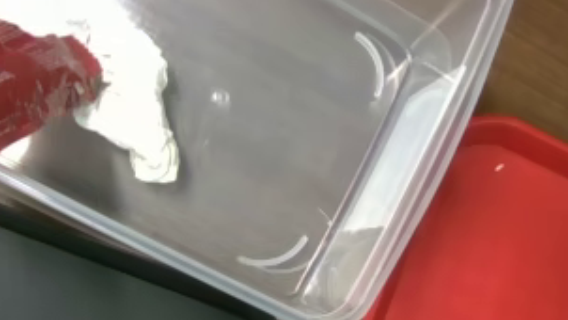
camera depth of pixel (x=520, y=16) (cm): 38.0
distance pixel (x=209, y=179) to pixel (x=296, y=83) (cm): 7.2
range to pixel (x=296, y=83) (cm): 34.4
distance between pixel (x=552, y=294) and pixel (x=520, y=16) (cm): 17.3
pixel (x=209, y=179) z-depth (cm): 32.6
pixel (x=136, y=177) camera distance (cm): 32.0
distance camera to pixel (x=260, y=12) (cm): 35.0
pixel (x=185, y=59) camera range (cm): 33.8
